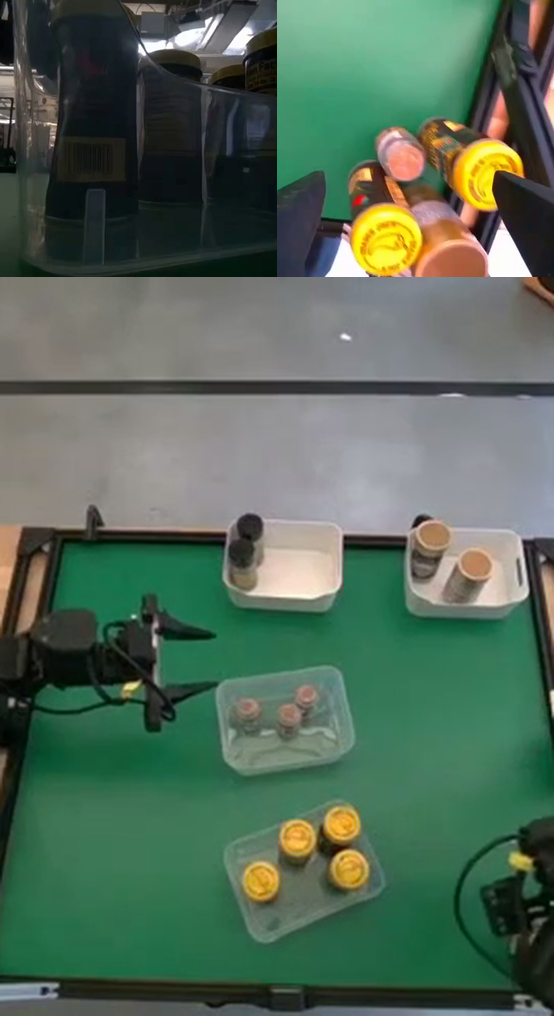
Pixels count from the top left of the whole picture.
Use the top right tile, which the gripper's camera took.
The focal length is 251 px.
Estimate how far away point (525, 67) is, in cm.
21.1
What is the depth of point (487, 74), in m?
0.256
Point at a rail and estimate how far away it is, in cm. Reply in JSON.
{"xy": [521, 100], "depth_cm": 20.1}
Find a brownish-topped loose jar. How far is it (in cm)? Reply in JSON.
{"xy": [398, 154], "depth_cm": 21.7}
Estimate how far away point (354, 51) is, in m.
0.245
